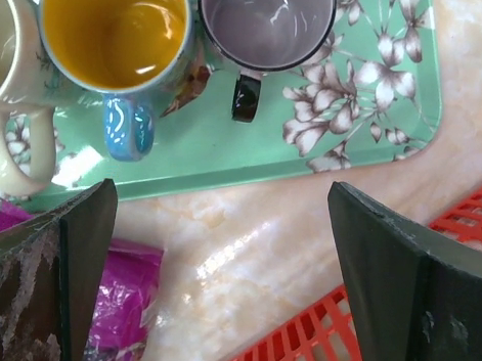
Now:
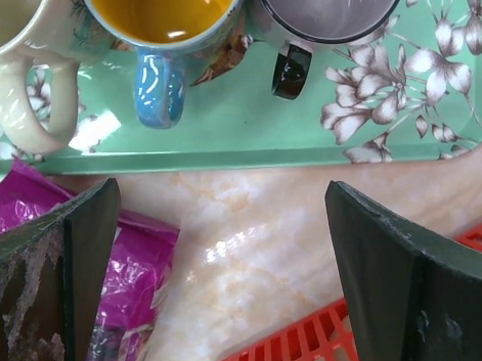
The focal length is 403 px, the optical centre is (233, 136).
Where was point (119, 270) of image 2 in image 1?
[107, 294]
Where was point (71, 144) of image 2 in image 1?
[54, 181]
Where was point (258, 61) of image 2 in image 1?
[221, 87]
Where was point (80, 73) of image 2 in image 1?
[57, 115]
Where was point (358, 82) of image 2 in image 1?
[313, 97]
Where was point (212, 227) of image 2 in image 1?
[193, 245]
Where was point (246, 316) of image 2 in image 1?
[234, 325]
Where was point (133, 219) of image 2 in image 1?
[117, 245]
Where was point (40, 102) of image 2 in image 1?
[21, 146]
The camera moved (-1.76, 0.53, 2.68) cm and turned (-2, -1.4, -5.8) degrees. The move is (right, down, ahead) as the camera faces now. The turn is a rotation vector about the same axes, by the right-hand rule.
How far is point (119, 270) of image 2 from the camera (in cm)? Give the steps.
Same point in image 1: (107, 294)
Lens distortion: small
Without the rotation = (107, 294) rotated by (2, 1.4, 5.8) degrees = (105, 264)
Parallax in x = 105 - 119 = -14 px
Pixels from centre = 105 - 233 = -128 px
Depth = (focal length × move right - pixels from centre × move ahead) / parallax = (403 × (-1.76) - (-128) × 2.68) / (-14) = (-709.28 - (-343.04)) / (-14) = -366.24 / (-14) = 26.2 cm
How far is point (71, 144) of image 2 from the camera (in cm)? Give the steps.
Same point in image 1: (54, 181)
Lens distortion: small
Without the rotation = (54, 181) rotated by (2, 1.4, 5.8) degrees = (63, 149)
Parallax in x = 63 - 71 = -8 px, too small to triangulate
Depth ≈ 31.5 cm
